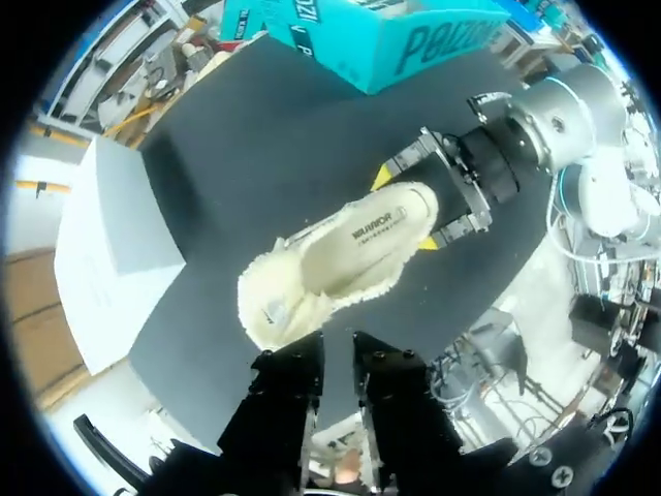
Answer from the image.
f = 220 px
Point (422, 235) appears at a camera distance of 0.240 m.
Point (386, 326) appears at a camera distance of 0.288 m.
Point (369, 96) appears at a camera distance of 0.268 m.
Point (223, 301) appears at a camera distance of 0.289 m.
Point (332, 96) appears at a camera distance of 0.269 m.
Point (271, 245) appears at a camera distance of 0.283 m.
